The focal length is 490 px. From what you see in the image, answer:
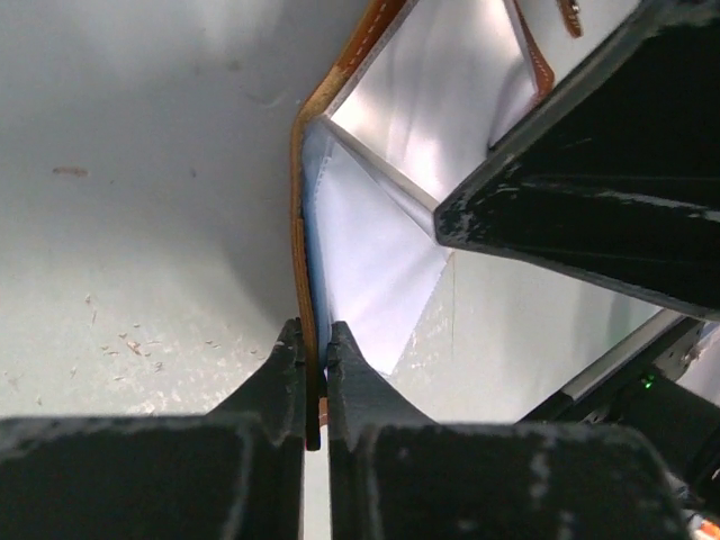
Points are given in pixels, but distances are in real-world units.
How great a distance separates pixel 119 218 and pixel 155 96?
0.108 ft

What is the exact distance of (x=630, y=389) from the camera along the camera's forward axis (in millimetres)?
383

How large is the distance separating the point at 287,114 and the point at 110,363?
0.09 metres

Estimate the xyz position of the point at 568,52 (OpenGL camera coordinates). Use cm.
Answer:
(8.5, 8.9, -20.3)

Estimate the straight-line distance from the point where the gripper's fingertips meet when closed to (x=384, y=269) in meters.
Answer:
0.03

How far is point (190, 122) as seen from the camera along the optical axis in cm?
12.4

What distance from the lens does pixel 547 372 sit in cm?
31.8

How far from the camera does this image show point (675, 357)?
0.43m

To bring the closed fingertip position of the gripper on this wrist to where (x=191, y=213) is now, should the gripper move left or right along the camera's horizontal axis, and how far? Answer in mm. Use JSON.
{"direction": "left", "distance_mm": 36}

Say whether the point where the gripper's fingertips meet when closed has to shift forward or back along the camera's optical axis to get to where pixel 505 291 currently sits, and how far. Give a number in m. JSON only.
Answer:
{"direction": "forward", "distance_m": 0.100}

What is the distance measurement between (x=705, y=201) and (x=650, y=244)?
0.049 ft

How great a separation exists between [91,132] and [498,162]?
0.10 metres

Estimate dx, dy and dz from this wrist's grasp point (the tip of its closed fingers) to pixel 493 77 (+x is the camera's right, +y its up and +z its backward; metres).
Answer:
(0.061, 0.090, -0.033)

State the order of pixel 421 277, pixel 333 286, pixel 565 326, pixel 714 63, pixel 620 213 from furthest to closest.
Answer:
pixel 565 326 > pixel 421 277 > pixel 333 286 > pixel 620 213 > pixel 714 63

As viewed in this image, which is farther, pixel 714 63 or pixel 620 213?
pixel 620 213

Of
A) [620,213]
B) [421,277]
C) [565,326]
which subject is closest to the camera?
[620,213]

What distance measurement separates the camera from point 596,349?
1.146 feet

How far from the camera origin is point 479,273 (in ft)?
0.75

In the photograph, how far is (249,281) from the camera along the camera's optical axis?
155 millimetres

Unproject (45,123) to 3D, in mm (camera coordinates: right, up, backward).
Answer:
(-72, 34, -105)

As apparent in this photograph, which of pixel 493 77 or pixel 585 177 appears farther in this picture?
pixel 493 77

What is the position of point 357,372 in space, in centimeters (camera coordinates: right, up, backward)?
(-0.1, -2.1, -10.0)

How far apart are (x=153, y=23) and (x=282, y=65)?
3.6 cm

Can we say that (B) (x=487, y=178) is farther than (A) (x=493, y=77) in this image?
No

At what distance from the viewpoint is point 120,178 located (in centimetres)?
11.9

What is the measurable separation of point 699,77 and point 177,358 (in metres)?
0.15

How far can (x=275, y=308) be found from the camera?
166 millimetres
